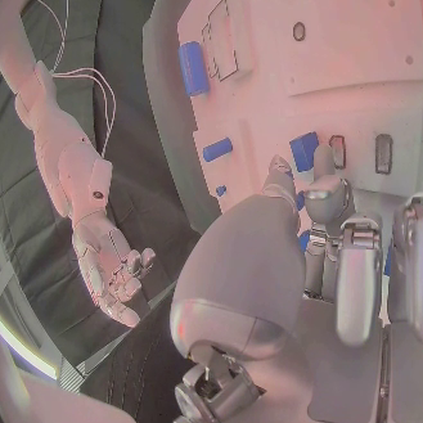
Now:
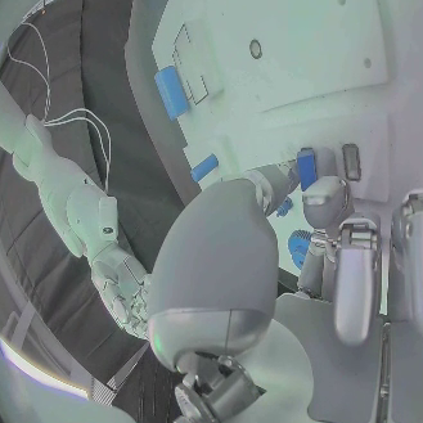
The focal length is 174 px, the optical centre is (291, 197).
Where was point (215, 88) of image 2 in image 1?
[246, 65]
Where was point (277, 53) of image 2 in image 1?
[321, 38]
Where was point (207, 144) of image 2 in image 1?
[222, 127]
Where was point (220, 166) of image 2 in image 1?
[234, 152]
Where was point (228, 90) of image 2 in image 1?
[258, 71]
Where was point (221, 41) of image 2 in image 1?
[260, 21]
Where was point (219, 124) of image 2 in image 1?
[240, 107]
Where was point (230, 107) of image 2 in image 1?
[257, 89]
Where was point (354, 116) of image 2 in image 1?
[390, 109]
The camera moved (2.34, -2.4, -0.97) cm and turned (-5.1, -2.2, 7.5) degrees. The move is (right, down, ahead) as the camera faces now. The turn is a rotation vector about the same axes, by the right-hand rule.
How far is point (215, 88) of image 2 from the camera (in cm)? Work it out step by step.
Same point in image 1: (246, 65)
Lens distortion: too large to triangulate
Depth by eye ≈ 15.9 cm
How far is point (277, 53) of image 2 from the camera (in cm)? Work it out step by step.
Same point in image 1: (321, 38)
Lens distortion: too large to triangulate
Depth by eye ≈ 10.8 cm
